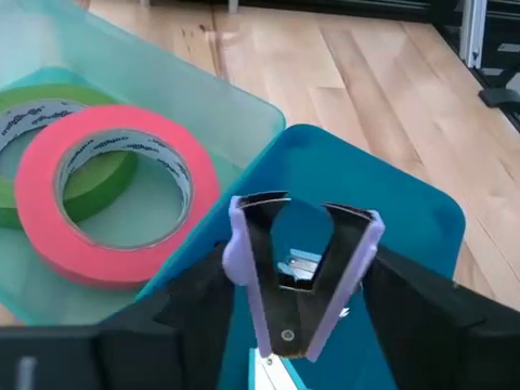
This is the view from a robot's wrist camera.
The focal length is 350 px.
Question: If this photo were rotated 180 degrees, which would then sit nearer the bottom edge, the green tape roll or the purple-handled staple remover?
Answer: the green tape roll

Question: If this shot were printed on clear film and looked at from the back, would the purple-handled staple remover appear on the left or right of the green tape roll?
Answer: left

Question: In an upside-down mirrored copy of this picture, flipped only top to bottom, which half holds the green tape roll: left or right?
Answer: left

Question: Suppose you skip the purple-handled staple remover except when it is farther from the camera than the green tape roll. Do you skip the purple-handled staple remover?
Answer: yes

